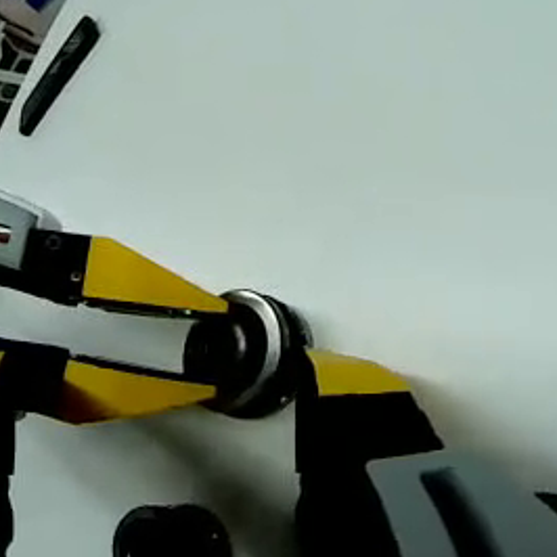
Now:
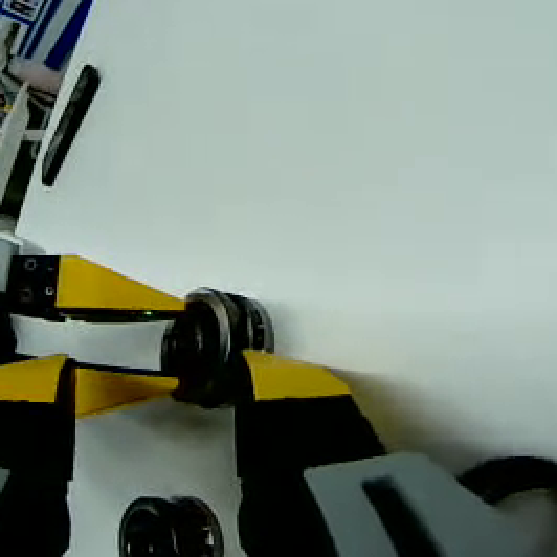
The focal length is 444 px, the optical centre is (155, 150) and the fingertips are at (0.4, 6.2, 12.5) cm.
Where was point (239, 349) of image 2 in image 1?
[291, 354]
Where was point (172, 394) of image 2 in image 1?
[202, 403]
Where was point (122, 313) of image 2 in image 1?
[157, 309]
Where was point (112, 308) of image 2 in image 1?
[148, 304]
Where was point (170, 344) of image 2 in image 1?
[200, 347]
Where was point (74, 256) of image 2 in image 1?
[106, 239]
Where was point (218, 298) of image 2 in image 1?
[265, 303]
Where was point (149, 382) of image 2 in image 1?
[177, 387]
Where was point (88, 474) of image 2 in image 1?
[79, 480]
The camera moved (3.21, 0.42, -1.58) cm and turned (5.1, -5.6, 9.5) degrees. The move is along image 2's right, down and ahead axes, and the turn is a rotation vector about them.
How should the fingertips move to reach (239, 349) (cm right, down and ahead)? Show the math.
In image 1: (291, 354)
Lens distortion: significant, but it mostly cancels in the depth
Without the rotation = (291, 354) rotated by (-5.1, 5.6, -9.5) degrees = (386, 382)
Parallax in x = 386 − 239 = 147 px
Pixels from centre = 386 − 155 = 231 px
Depth = (focal length × move right − pixels from centre × move ahead) / parallax = (444 × 3.21 − 231 × (-1.58)) / 147 = (1425.24 − (-364.98)) / 147 = 1790.22 / 147 = 12.2 cm
Right of the camera ≈ 2.5 cm
Down from the camera ≈ 6.0 cm
Offset = (right, down, depth) − fingertips = (2.5, 6.0, 12.2) − (0.4, 6.2, 12.5) = (2.1, -0.2, -0.3) cm
Between the fingers? maybe
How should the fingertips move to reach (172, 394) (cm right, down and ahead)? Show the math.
In image 1: (202, 403)
Lens distortion: significant, but it mostly cancels in the depth
Without the rotation = (202, 403) rotated by (-5.1, 5.6, -9.5) degrees = (299, 448)
Parallax in x = 299 − 172 = 127 px
Pixels from centre = 299 − 155 = 144 px
Depth = (focal length × move right − pixels from centre × move ahead) / parallax = (444 × 3.21 − 144 × (-1.58)) / 127 = (1425.24 − (-227.52)) / 127 = 1652.76 / 127 = 13.0 cm
Right of the camera ≈ 0.6 cm
Down from the camera ≈ 8.0 cm
Offset = (right, down, depth) − fingertips = (0.6, 8.0, 13.0) − (0.4, 6.2, 12.5) = (0.2, 1.8, 0.5) cm
Between the fingers? no
